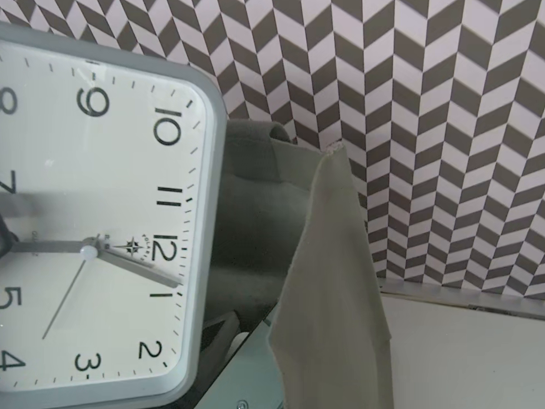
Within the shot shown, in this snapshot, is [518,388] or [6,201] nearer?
[6,201]

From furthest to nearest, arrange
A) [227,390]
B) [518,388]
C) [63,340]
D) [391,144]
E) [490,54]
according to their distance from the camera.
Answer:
[518,388]
[391,144]
[490,54]
[227,390]
[63,340]

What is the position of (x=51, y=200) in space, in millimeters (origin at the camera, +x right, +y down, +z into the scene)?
(-89, -1, 151)

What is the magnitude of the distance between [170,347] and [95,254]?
63mm

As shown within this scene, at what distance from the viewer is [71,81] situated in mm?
147

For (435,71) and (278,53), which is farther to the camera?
(278,53)

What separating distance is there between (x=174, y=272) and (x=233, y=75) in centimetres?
23.8

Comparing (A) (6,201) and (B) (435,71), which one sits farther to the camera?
(B) (435,71)

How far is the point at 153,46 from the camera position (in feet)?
1.231

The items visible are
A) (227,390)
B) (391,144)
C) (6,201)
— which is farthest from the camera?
(391,144)

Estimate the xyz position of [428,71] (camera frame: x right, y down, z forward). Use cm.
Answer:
(12.9, -10.1, 31.5)

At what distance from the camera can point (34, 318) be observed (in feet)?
0.528

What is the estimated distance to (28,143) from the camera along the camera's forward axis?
0.467 ft

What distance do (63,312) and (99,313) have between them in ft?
0.049

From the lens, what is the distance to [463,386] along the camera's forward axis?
1.368 ft

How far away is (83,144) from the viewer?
0.155m

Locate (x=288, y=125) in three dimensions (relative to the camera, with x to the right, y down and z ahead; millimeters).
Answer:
(18, -74, 392)

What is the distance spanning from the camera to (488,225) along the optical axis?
40.5 centimetres

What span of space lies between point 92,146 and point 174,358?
0.109 m

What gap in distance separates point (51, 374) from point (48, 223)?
0.071m

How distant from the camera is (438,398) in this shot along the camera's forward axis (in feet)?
1.352

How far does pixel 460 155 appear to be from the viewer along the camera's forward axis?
14.10 inches
